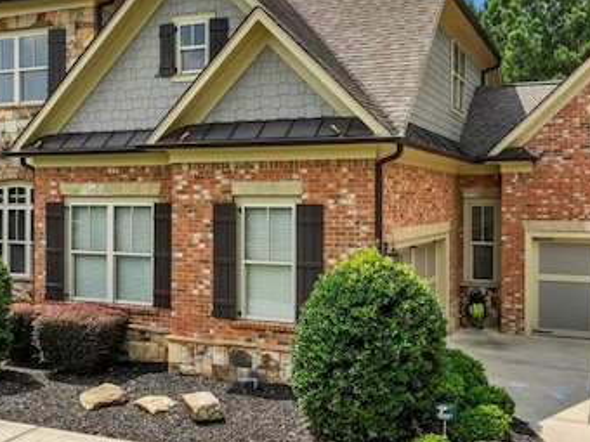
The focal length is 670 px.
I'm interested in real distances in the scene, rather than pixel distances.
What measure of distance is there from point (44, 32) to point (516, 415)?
40.1 ft

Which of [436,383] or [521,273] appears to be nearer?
[436,383]

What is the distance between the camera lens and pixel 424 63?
11.9 m

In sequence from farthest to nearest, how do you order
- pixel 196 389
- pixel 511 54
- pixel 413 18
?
pixel 511 54 > pixel 413 18 > pixel 196 389

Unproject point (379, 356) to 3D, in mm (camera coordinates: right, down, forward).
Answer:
(967, 1601, 8230)

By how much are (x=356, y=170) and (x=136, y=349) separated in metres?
5.26

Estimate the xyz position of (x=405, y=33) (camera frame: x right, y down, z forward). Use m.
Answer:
(1.95, -3.40, 12.50)

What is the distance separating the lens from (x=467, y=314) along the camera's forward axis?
52.6 ft

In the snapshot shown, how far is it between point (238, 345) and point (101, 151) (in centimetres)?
443

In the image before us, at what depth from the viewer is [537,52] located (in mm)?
32834

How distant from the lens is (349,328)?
8279 mm

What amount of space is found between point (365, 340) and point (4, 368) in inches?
283

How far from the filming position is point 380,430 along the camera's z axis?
8347mm

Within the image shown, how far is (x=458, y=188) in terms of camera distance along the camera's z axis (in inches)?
630

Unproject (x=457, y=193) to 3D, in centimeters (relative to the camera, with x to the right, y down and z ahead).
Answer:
(360, -64, 1586)

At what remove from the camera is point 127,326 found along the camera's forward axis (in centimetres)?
1204

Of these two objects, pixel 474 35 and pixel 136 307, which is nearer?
pixel 136 307

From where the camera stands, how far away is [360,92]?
11119 millimetres

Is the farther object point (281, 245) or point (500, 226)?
point (500, 226)

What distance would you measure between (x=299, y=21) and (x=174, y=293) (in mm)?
5596

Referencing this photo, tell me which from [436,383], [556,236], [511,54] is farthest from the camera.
[511,54]

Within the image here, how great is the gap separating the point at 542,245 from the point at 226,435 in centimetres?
937

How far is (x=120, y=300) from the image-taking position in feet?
40.9
